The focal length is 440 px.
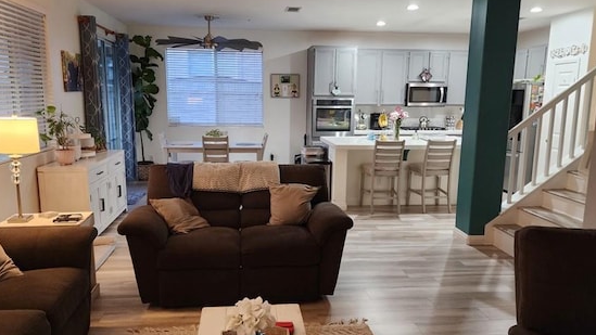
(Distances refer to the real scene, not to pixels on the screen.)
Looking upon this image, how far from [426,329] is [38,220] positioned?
2.69m

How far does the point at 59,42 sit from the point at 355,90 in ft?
16.0

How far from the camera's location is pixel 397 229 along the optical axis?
514cm

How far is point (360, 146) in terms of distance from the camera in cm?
575

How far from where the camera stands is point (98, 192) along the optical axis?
14.7 feet

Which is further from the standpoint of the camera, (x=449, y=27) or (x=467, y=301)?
(x=449, y=27)

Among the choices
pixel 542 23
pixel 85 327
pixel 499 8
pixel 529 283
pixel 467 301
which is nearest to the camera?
pixel 529 283

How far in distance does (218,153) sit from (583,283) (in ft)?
15.6

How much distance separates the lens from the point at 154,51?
7.60 metres

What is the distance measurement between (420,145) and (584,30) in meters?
2.91

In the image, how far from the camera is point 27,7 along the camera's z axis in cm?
407

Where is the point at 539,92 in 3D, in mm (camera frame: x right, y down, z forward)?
(3797, -1179, 7059)

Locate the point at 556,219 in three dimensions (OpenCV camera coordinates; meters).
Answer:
(2.49, 0.50, 4.30)

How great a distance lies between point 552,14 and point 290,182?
5304 mm

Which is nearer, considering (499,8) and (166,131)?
(499,8)

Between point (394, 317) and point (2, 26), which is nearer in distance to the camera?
point (394, 317)

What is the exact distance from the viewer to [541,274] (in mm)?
1877

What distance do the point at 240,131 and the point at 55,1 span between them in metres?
4.10

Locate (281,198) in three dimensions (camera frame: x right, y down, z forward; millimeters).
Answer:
(-130, 250, 3494)

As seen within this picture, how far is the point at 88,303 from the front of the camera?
2.70 meters

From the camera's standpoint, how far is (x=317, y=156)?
6.56 metres

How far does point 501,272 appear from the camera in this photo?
3911 mm

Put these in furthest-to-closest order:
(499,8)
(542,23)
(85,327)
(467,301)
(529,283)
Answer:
(542,23), (499,8), (467,301), (85,327), (529,283)
